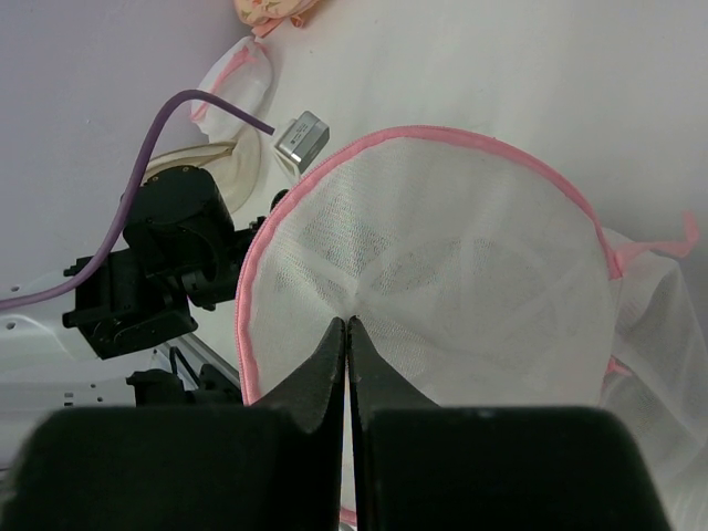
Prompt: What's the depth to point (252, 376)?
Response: Roughly 0.148m.

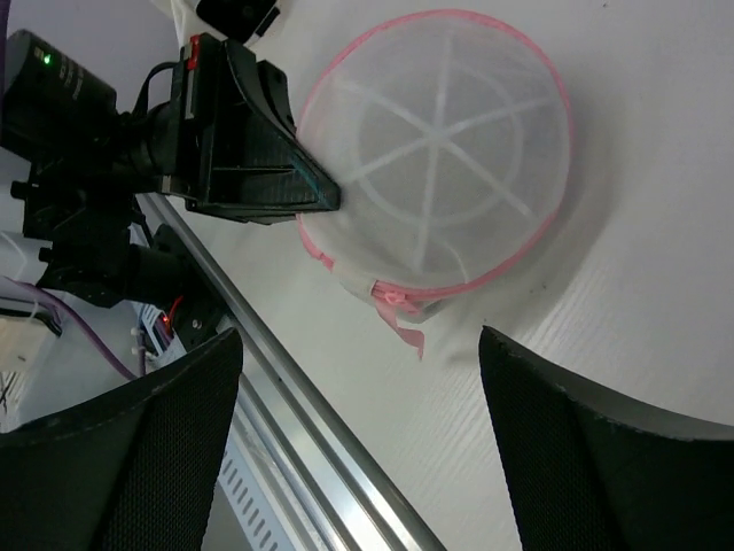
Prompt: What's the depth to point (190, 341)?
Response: Roughly 0.478m.

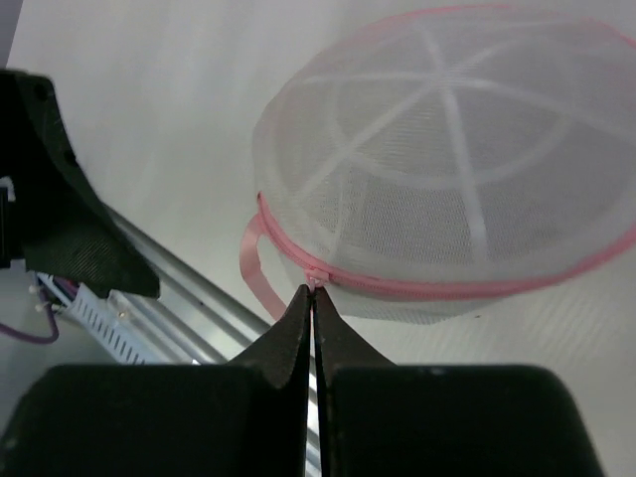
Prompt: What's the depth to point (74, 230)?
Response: Roughly 0.189m.

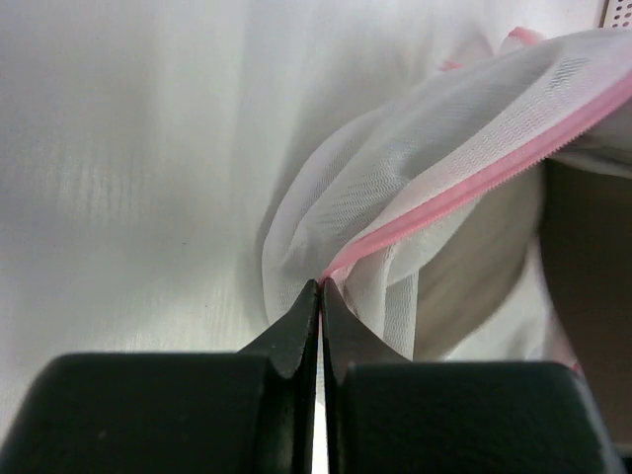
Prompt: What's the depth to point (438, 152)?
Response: Roughly 0.130m.

